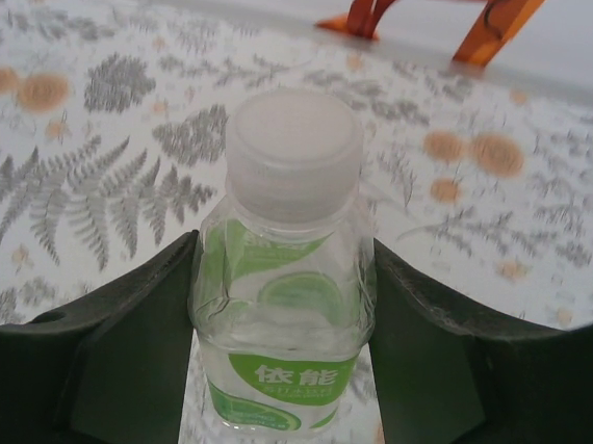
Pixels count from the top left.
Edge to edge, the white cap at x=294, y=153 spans thirty-one millimetres.
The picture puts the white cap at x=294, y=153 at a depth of ninety millimetres.
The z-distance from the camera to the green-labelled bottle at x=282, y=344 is one hundred sixteen millimetres.
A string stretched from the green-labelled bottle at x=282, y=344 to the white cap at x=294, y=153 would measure fifty-eight millimetres.
